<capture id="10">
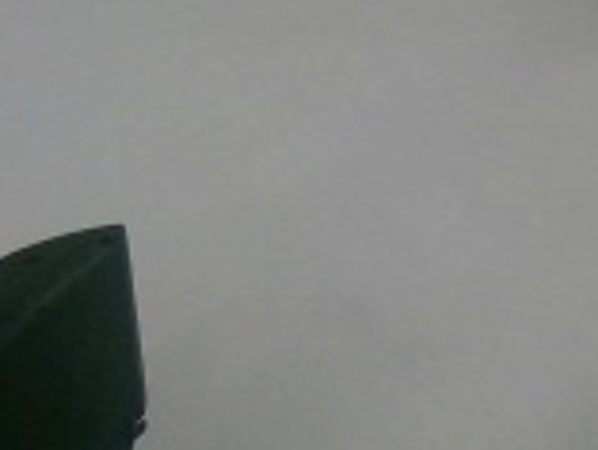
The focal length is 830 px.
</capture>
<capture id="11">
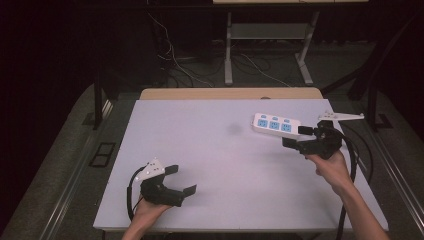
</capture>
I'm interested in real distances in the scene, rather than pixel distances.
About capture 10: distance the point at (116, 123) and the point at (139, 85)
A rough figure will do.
2 centimetres

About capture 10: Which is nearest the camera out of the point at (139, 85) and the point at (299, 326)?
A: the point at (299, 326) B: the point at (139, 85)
A

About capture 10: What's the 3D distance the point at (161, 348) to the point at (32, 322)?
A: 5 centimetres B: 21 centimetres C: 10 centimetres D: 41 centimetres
C

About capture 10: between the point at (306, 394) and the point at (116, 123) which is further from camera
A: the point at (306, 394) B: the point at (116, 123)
B

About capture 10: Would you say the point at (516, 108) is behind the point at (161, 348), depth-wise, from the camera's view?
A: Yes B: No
A

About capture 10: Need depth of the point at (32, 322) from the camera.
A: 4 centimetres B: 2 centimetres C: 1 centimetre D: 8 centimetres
D

